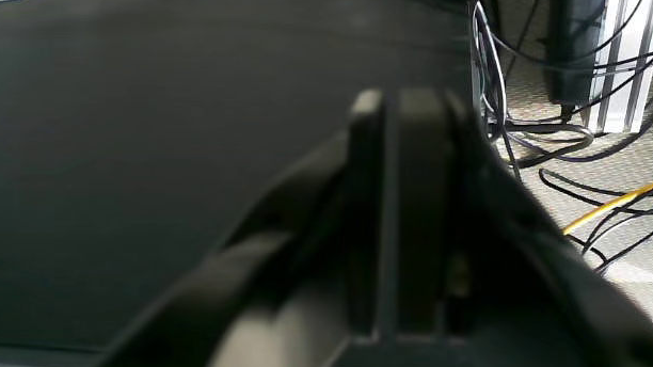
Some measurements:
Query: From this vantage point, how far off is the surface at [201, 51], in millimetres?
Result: 471 millimetres
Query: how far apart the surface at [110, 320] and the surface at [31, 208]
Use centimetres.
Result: 10.3 centimetres
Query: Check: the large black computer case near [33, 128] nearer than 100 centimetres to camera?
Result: yes
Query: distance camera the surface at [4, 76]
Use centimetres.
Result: 45.8 centimetres
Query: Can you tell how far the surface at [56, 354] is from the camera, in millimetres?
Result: 263 millimetres
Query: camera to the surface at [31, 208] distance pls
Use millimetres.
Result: 337 millimetres
